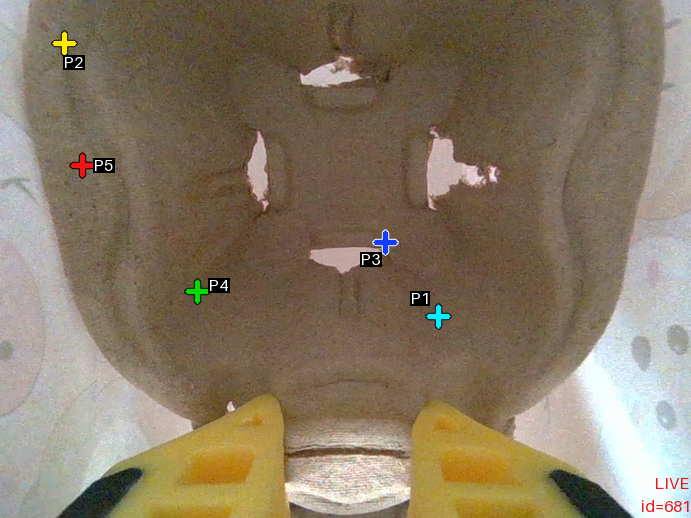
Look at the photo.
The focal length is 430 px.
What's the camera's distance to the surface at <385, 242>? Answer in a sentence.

The distance between the camera and the surface at <385, 242> comes out to 12.2 centimeters.

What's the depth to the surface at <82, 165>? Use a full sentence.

The camera sees the surface at <82, 165> at a depth of 7.8 centimeters.

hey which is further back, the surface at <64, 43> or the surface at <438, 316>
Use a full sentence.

From the camera's viewpoint, the farther of the surface at <64, 43> and the surface at <438, 316> is the surface at <438, 316>.

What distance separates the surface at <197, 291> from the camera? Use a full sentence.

In this image, the depth of the surface at <197, 291> is roughly 9.7 centimeters.

